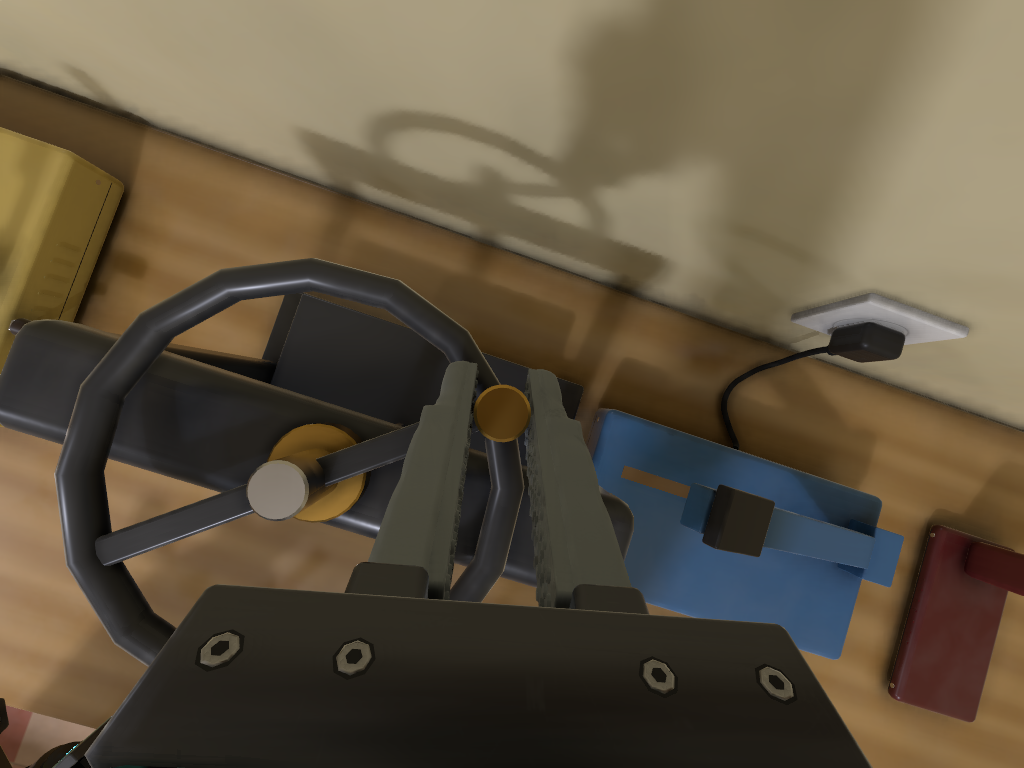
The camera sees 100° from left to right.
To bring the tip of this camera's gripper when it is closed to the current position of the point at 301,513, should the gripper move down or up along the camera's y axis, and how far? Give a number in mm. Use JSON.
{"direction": "down", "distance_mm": 57}

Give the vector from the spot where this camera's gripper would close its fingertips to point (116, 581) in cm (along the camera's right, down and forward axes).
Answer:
(-14.9, 7.6, -0.1)

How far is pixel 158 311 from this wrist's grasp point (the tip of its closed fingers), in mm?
137

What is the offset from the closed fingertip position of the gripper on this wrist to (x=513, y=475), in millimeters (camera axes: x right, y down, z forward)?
(5, 37, 9)

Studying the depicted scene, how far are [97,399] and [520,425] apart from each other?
166 mm

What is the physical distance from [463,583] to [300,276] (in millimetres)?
140

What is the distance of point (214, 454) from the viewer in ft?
0.651

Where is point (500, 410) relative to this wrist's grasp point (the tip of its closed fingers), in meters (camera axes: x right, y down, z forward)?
(0.001, 0.008, -0.034)

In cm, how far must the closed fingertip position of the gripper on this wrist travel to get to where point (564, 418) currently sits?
4.4

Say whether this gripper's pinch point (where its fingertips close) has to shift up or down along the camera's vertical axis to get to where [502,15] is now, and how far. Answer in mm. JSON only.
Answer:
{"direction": "up", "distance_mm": 165}

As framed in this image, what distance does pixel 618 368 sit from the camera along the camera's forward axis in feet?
1.573

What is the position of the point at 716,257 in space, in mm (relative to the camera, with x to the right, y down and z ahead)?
(164, -101, 346)

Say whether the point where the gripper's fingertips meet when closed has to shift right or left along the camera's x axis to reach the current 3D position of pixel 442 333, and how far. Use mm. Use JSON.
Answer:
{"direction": "left", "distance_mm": 24}

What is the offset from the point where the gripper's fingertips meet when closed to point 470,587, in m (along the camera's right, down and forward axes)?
(-0.012, 0.082, 0.006)

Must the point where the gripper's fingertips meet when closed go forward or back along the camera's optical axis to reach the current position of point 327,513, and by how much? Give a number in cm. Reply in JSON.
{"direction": "forward", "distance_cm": 2.3}

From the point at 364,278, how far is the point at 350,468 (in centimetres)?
7.7

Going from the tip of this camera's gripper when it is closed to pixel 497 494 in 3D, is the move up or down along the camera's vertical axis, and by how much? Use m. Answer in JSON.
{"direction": "down", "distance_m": 0.045}

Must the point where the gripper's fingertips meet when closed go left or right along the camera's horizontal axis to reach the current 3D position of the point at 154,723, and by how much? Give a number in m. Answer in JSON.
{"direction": "left", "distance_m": 0.031}

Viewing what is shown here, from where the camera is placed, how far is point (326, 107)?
1.028 feet

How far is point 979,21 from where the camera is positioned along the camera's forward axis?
0.139m
